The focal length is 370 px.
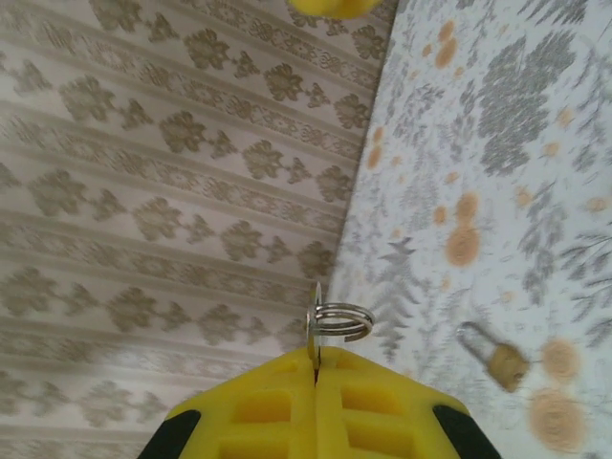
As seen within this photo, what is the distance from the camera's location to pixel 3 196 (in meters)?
0.496

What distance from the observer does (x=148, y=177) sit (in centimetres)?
56.5

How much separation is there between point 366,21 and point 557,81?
468 mm

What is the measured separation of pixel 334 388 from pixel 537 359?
0.937 feet

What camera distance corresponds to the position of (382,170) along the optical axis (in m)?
0.575

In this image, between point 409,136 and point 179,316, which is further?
point 179,316

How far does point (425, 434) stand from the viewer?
56mm

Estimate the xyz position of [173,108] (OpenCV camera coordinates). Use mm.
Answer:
(-211, -189, 577)

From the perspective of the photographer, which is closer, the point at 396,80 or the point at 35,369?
the point at 35,369

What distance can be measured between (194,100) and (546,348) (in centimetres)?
56.0

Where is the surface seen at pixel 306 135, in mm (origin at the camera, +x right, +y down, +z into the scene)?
(-5, -168, 661)

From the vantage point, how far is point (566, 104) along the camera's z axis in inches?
12.65

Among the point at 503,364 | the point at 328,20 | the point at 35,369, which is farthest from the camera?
the point at 328,20

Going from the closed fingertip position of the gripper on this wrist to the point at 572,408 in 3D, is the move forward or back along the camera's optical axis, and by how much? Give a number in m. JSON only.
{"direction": "forward", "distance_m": 0.163}

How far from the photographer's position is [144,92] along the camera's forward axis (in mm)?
562

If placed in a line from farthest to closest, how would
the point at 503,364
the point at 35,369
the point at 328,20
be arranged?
the point at 328,20
the point at 35,369
the point at 503,364

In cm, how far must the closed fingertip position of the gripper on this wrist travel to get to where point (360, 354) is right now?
43.5

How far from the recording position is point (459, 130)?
439mm

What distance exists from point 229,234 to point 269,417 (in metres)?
0.553

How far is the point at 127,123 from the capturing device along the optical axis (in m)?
0.553

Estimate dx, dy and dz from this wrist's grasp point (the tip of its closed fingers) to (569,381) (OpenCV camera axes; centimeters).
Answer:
(18.4, 7.4, 17.0)

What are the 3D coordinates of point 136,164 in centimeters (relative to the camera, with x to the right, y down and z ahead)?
(-26.1, -9.8, 55.8)

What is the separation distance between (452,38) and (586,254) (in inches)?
14.11

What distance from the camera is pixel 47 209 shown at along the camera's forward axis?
1.691ft

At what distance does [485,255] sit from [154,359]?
0.492 metres

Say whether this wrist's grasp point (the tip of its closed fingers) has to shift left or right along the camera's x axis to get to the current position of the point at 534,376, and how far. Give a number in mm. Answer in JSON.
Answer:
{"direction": "right", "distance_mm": 173}

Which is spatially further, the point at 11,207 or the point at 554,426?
the point at 11,207
